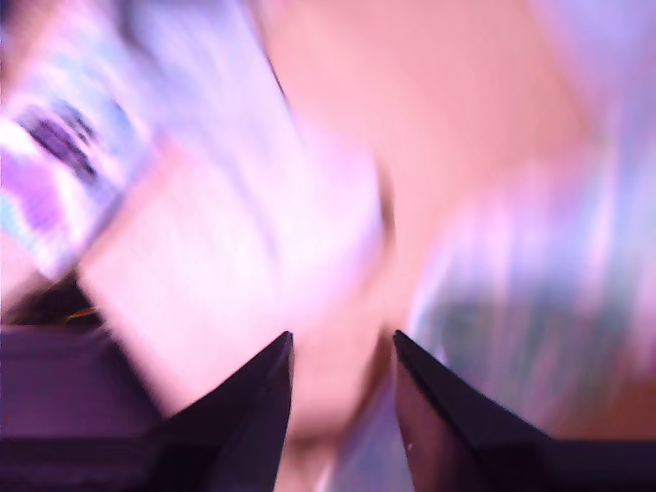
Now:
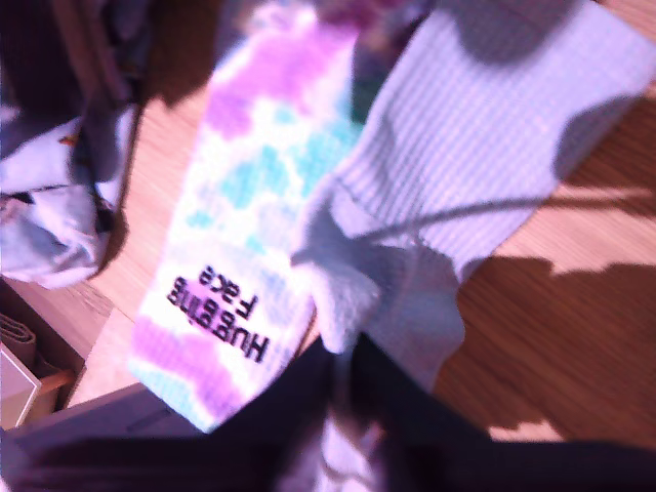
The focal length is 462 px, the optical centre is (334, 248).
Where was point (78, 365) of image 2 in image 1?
out of view
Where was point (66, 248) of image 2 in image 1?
out of view
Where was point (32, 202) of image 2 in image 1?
out of view
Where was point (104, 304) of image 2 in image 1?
out of view
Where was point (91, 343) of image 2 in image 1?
out of view
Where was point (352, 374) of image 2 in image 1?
on the gripper
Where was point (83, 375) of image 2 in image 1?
out of view
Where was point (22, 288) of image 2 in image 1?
out of view
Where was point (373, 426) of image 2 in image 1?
on the gripper
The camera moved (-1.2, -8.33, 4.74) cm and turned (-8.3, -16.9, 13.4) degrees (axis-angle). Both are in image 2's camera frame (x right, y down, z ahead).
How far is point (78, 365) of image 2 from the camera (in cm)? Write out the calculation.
Same point in image 1: out of view, so can't triangulate
Depth ≈ 130.9 cm
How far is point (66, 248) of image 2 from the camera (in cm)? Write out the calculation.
Same point in image 1: out of view, so can't triangulate
Depth ≈ 21.4 cm
